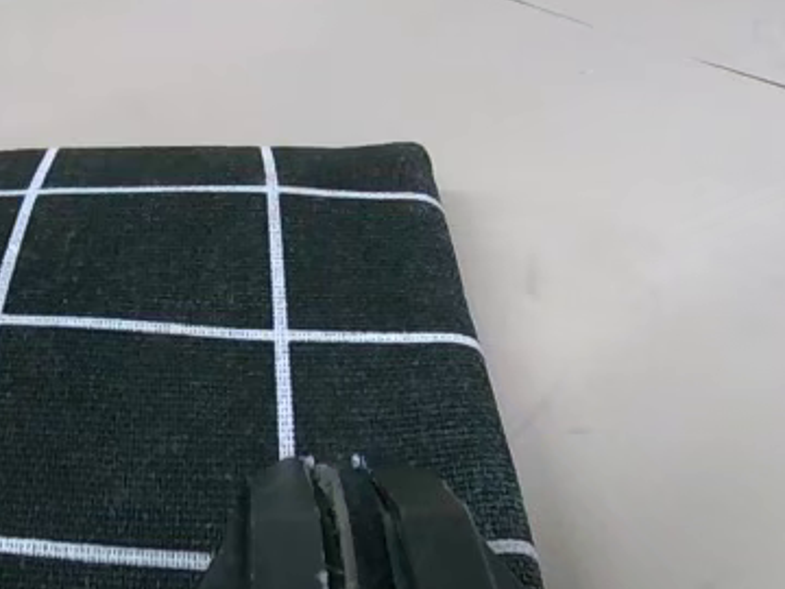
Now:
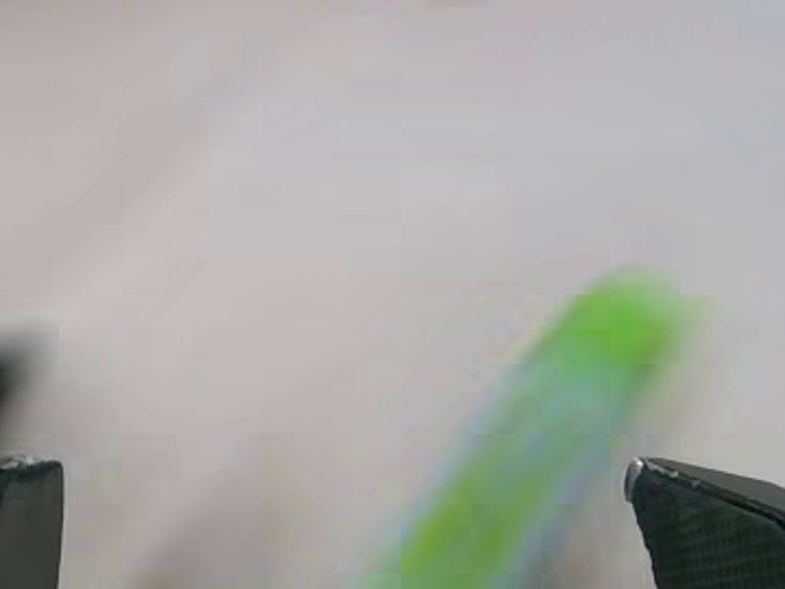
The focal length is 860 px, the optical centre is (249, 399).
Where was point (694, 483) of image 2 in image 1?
on the gripper
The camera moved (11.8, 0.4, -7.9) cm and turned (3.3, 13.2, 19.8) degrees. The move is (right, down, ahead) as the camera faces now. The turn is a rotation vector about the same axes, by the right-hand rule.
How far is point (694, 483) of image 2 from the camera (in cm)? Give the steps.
In image 1: it moves with the camera, so can't triangulate
Estimated depth: about 8.8 cm
